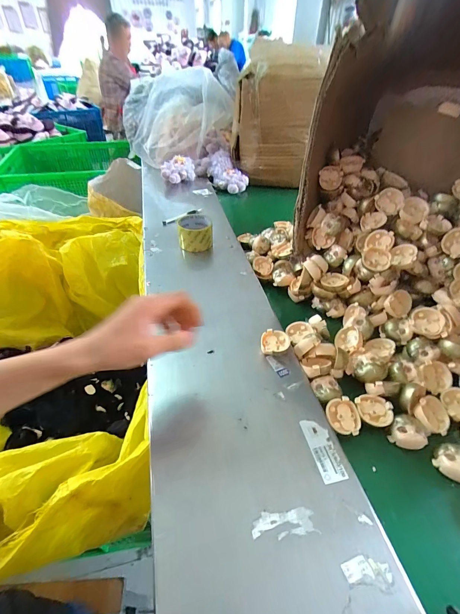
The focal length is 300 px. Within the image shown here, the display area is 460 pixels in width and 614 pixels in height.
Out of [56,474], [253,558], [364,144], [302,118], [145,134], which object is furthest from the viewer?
[145,134]

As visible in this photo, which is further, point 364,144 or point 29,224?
point 29,224

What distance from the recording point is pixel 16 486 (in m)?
0.44

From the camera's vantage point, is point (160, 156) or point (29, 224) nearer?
point (29, 224)

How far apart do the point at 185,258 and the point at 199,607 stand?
617 millimetres

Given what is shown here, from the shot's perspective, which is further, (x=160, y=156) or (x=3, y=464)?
(x=160, y=156)

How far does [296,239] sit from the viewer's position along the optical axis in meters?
0.62

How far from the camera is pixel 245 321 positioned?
0.54m

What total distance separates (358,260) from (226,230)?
14.40 inches

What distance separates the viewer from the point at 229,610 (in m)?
0.27

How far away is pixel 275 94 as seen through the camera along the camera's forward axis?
0.88 m

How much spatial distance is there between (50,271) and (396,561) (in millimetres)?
945

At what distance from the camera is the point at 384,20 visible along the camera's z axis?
450mm

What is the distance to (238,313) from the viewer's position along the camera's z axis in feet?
1.84

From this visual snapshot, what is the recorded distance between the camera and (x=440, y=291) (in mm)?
520

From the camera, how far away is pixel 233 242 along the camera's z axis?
759 mm

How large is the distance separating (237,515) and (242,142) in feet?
3.52

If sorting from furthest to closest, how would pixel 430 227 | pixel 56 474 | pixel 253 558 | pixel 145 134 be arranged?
pixel 145 134 > pixel 430 227 > pixel 56 474 > pixel 253 558

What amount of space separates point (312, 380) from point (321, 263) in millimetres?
251

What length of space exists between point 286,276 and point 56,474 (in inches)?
21.69

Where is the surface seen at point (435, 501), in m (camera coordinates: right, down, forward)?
(0.253, 0.239, 0.363)

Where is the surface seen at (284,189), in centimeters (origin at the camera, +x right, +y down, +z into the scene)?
(20.4, -43.6, 109.8)

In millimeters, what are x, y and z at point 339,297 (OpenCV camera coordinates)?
(216, -18, 583)
